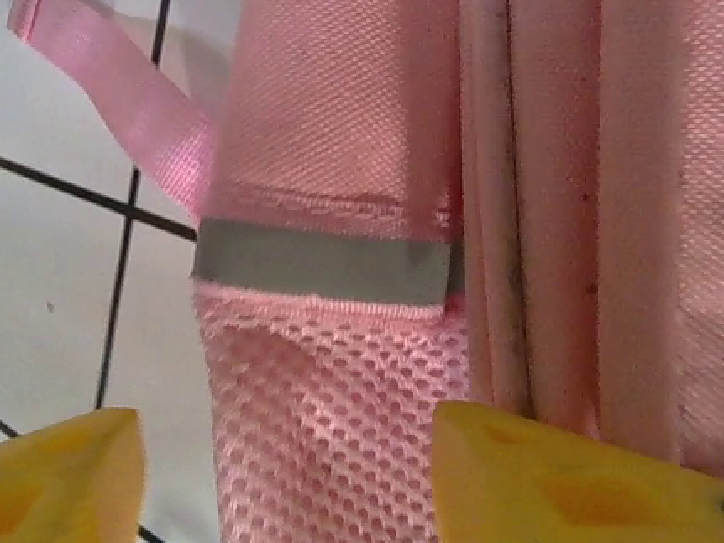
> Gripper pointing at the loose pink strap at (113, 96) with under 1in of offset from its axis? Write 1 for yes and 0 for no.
0
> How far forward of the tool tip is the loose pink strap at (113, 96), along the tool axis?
About 13.4cm, forward only.
